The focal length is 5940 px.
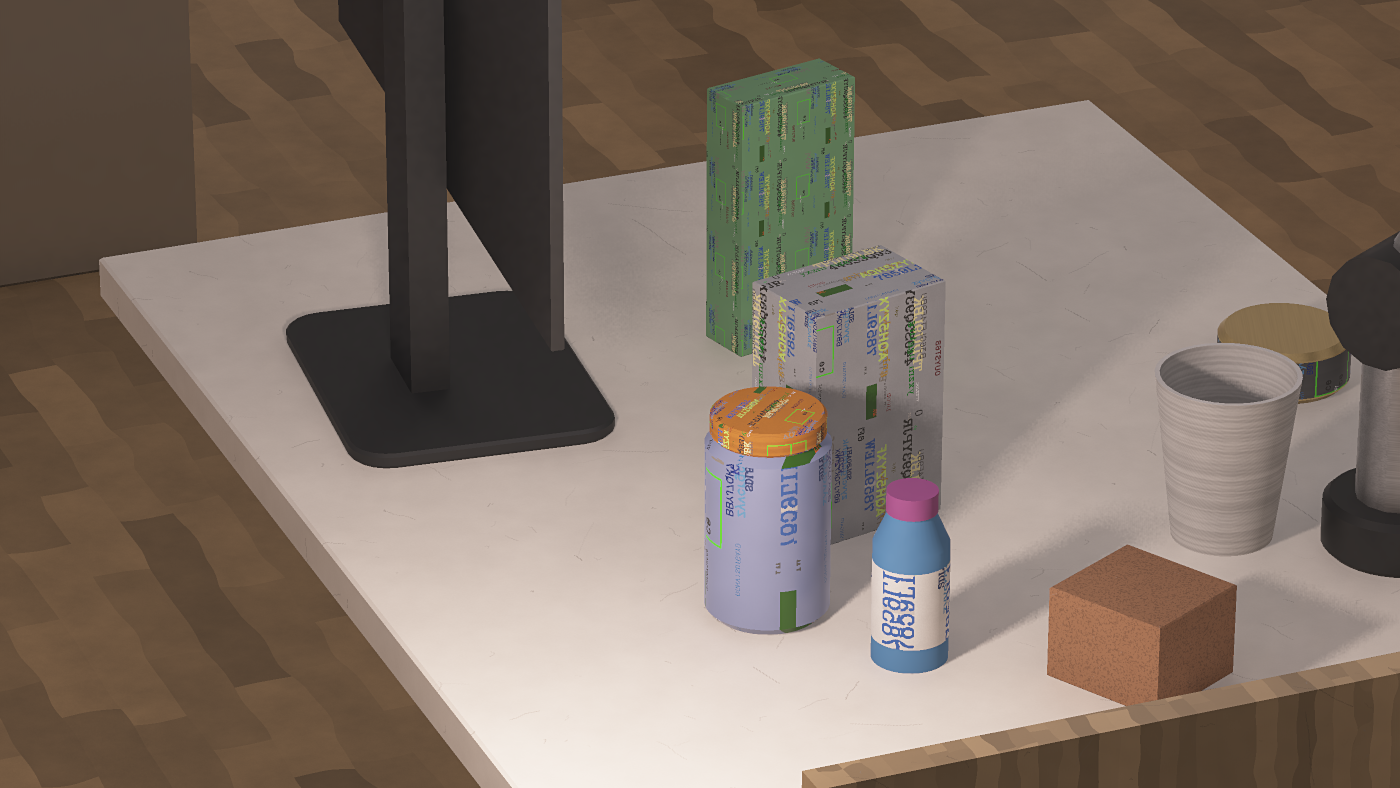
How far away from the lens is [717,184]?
12.374 feet

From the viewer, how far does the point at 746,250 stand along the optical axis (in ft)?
12.37

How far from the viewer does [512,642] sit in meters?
3.45

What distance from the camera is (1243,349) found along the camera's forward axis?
356.7 centimetres

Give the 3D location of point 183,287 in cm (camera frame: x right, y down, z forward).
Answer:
(-33.9, -7.0, 389.6)

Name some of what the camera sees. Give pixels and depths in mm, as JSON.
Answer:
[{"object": "monitor", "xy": [508, 187], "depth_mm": 3522}, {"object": "bottle", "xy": [910, 581], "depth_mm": 3388}]

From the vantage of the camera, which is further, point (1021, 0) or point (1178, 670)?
point (1021, 0)

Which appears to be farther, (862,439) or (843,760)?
(862,439)

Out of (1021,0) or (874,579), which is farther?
(1021,0)

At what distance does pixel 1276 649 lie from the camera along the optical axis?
11.292 feet

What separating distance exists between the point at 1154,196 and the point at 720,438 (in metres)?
0.71

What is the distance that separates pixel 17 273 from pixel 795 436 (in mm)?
2128

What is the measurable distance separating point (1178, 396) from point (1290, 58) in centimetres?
246.4

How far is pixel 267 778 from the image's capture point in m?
4.59

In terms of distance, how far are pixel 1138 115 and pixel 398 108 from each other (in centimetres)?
221.7

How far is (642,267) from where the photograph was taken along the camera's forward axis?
12.884ft

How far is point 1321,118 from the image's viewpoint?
5.79 m

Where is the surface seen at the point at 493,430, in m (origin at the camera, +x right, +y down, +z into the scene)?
(-0.128, 0.023, 3.680)
